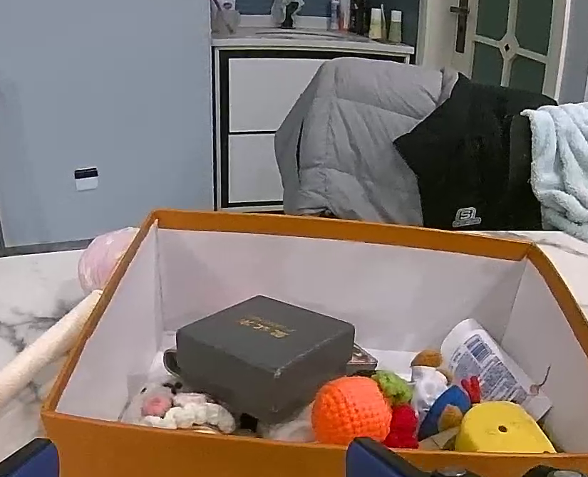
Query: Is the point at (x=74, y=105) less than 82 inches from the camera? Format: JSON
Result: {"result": true}
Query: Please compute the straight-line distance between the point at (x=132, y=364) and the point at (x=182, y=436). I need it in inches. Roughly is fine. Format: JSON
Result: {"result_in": 6}
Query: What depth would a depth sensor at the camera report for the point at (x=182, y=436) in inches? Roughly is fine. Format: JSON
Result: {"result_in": 7}
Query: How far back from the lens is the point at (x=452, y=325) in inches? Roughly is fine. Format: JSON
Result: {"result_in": 15}
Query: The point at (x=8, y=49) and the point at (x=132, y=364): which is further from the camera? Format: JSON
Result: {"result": "point at (x=8, y=49)"}
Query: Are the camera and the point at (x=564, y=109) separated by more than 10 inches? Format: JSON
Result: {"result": true}
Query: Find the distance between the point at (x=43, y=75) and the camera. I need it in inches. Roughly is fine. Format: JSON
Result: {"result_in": 58}
